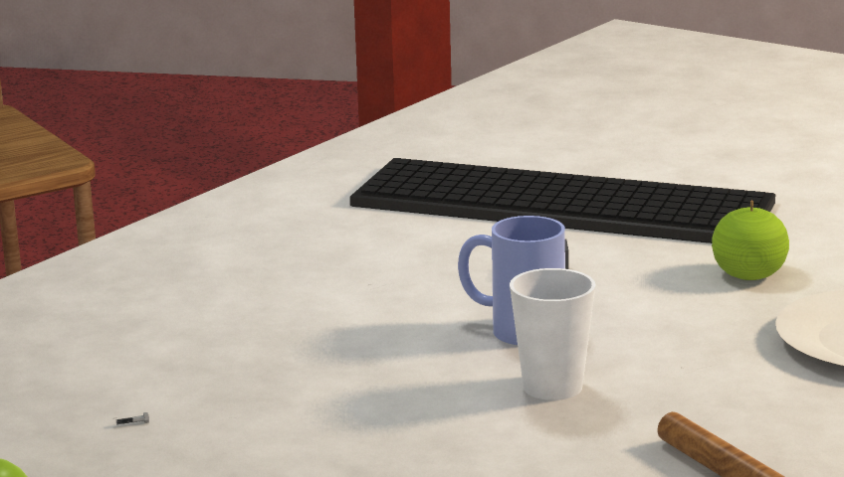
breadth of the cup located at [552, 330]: 0.06 m
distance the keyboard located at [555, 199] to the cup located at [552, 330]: 0.46 m
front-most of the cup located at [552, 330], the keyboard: the cup
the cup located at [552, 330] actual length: 0.11 m
